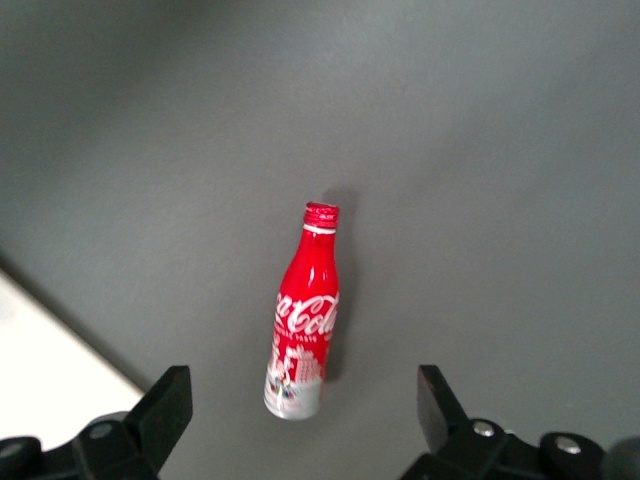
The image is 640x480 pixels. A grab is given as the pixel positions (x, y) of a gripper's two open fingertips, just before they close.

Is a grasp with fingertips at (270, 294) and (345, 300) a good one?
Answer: Yes

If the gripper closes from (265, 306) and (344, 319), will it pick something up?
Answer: Yes

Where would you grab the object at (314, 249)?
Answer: [[264, 302], [347, 314]]

